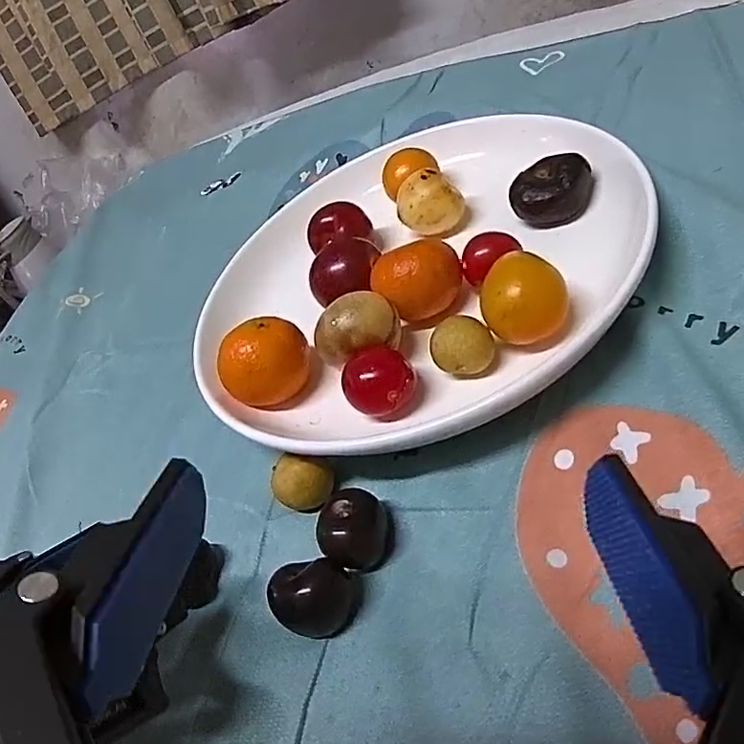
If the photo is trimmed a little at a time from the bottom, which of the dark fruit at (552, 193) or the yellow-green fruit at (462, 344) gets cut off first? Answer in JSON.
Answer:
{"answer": "the yellow-green fruit"}
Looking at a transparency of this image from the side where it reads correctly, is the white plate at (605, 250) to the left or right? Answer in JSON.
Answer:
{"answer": "right"}
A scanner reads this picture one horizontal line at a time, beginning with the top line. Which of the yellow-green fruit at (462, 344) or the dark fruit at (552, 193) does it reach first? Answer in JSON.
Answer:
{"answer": "the dark fruit"}
